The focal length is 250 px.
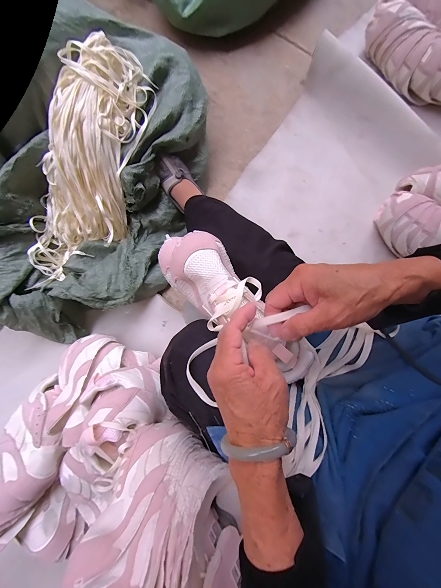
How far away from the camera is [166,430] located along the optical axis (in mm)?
396

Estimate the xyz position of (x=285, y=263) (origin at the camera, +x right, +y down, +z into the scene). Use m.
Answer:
(0.100, -0.047, 0.382)

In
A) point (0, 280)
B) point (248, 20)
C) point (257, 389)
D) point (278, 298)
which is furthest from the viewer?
point (248, 20)

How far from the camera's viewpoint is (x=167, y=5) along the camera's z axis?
2.468 feet

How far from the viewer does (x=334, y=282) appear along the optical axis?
212 mm

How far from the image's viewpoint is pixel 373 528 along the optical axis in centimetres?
23.9

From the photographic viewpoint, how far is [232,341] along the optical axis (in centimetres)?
22.9

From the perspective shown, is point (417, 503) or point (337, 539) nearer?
point (417, 503)

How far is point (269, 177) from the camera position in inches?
29.86

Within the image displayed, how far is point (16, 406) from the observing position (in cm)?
64.1

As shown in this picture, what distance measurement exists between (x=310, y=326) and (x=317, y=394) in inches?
7.25

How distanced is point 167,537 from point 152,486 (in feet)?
0.212

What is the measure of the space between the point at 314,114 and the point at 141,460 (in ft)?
3.318

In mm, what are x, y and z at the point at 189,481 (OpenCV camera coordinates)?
(-39, 236, 313)

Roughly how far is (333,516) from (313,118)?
97.4 centimetres

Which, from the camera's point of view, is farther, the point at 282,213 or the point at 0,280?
the point at 282,213

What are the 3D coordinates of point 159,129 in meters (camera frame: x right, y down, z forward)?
(-0.140, -0.378, 0.574)

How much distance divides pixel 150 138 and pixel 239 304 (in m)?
0.483

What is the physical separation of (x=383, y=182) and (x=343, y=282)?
0.761m

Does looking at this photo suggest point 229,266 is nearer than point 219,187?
Yes

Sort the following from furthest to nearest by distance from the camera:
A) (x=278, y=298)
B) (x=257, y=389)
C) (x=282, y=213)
(x=282, y=213) > (x=278, y=298) > (x=257, y=389)

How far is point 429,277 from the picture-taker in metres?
0.203

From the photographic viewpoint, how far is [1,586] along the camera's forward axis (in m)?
0.588
